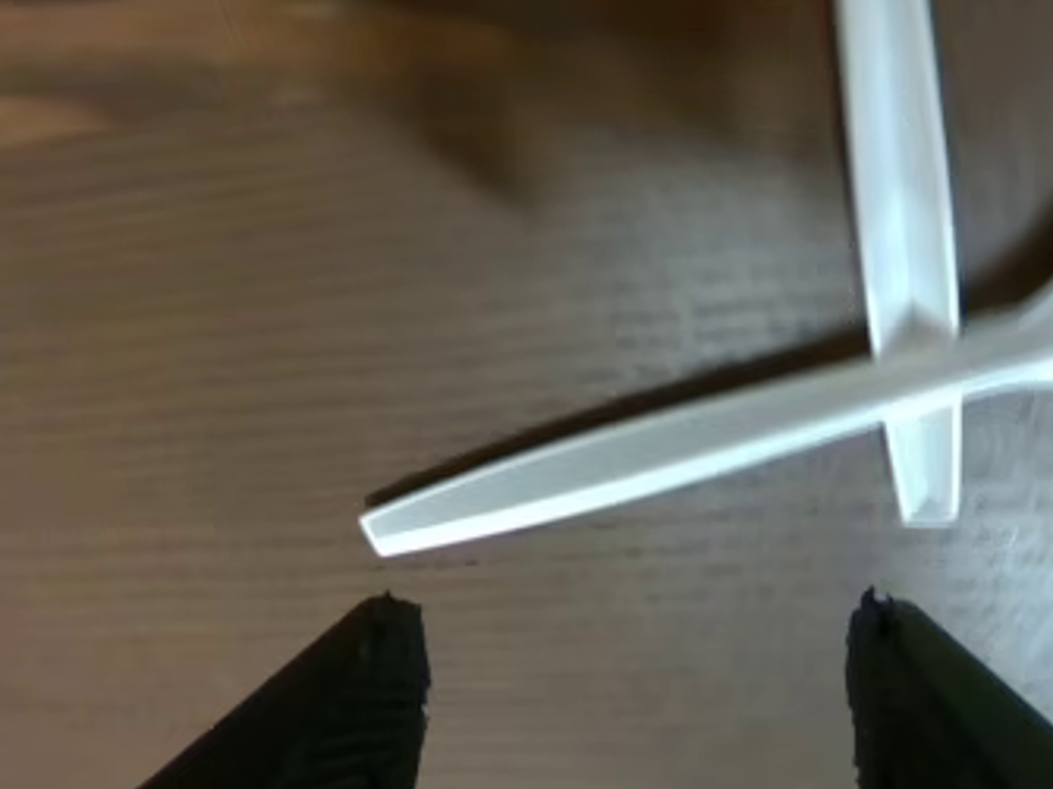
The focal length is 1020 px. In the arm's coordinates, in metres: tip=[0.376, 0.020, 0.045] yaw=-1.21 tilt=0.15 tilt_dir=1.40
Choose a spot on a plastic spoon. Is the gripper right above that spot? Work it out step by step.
Plastic spoon: at (900, 168)
Spot straight below the gripper: (666, 385)
Offset right in the picture ≈ 0.029 m
Offset up in the picture ≈ 0.034 m
Picture right, in the arm's axes = (cos(yaw), sin(yaw)) = (cos(-1.21), sin(-1.21)) = (0.353, -0.936)
Picture up, in the arm's axes = (-sin(yaw), cos(yaw)) = (0.936, 0.353)
Move = offset right × picture right + offset up × picture up = 0.029 × (0.353, -0.936) + 0.034 × (0.936, 0.353) = (0.042, -0.015) m
New position = tip + move = (0.376, 0.020) + (0.042, -0.015) = (0.418, 0.005) m
Length of the move = √(0.042² + (-0.015)²) = 0.045 m
Lined up (within 0.02 m)? 0.045 ≥ 0.02, so no
